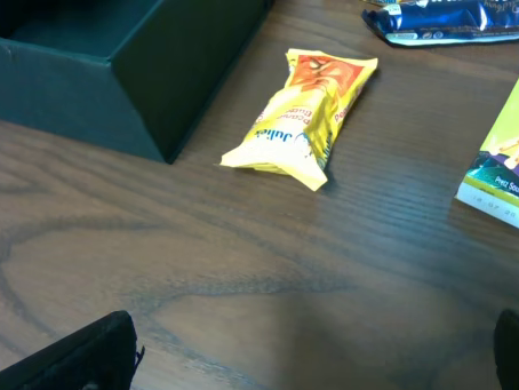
> how far left-right is the yellow packet at column 285, row 148 relative to the hand
(in centimeters) Return JSON. Positive means right.
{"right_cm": -1.4}
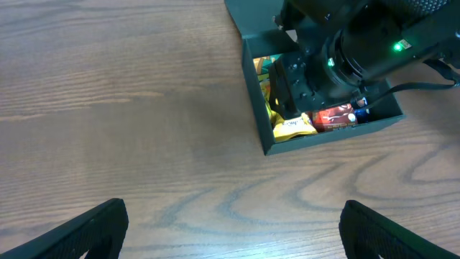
> how far left-right is the lid at column 253, row 13 relative to the hand
(in centimeters) Return JSON. Use signs: + is right.
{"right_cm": 3.9}
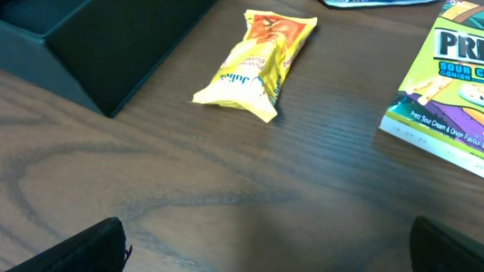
> how far left-right is the yellow packet at column 243, row 88 relative to the hand
(in centimeters) Return JSON. Count right as positive.
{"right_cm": -1.4}
